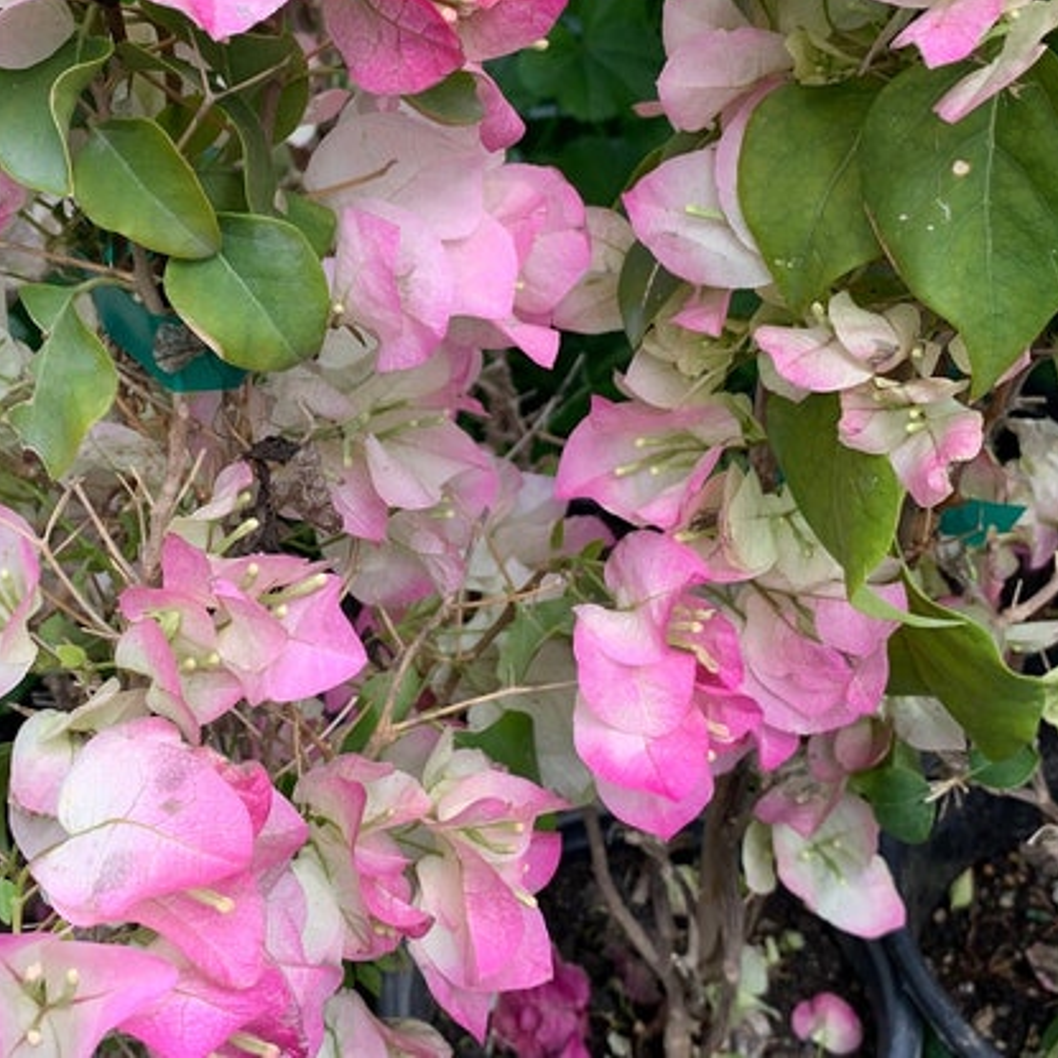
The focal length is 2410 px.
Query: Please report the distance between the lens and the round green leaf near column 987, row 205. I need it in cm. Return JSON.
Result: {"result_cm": 54.0}
